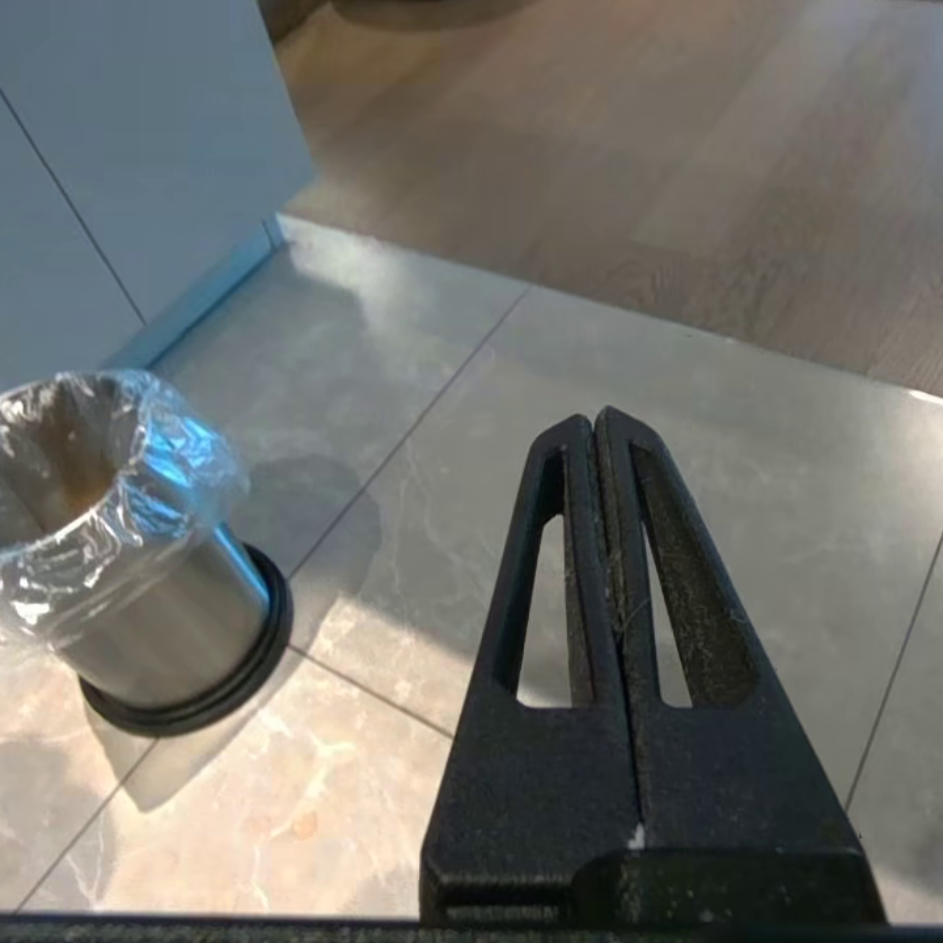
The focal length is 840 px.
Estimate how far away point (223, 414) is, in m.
1.062
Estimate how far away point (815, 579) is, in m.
0.822
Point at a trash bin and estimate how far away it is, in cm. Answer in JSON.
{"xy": [72, 554], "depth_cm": 60.7}
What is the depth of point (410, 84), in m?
1.516
